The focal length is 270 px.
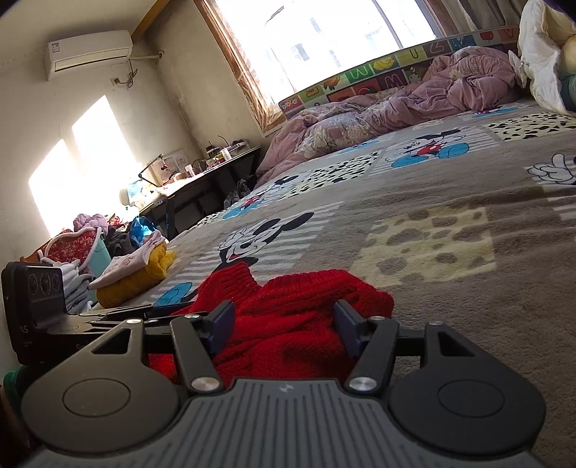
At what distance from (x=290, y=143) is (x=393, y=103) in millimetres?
653

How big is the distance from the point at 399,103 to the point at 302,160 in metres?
0.587

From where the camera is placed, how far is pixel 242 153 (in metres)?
1.848

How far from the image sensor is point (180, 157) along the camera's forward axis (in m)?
2.164

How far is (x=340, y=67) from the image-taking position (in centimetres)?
140.7

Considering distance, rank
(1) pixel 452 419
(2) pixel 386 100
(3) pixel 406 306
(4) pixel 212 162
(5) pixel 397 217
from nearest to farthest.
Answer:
(1) pixel 452 419, (3) pixel 406 306, (5) pixel 397 217, (2) pixel 386 100, (4) pixel 212 162

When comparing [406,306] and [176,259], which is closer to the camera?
[406,306]

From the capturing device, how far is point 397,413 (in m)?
0.046

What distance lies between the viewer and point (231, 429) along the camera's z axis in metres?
0.043

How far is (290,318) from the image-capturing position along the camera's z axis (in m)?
0.155

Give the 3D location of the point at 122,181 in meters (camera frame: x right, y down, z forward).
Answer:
(-1.221, -0.465, 1.726)

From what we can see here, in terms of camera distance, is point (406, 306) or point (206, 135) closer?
point (406, 306)

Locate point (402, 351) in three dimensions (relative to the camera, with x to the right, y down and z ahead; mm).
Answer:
(42, 38, 83)

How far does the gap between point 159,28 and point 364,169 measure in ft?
8.578

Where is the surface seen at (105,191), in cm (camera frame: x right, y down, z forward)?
(-129.6, -37.6, 161.1)

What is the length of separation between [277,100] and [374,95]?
726mm

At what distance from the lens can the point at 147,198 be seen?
158.1 cm

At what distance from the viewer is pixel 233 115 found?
196.1 cm

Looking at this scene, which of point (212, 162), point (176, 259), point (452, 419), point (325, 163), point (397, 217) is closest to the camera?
point (452, 419)

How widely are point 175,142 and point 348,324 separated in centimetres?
245.6

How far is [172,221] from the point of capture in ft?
4.847

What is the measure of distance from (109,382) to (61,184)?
6.622ft

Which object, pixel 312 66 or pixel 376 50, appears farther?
pixel 312 66
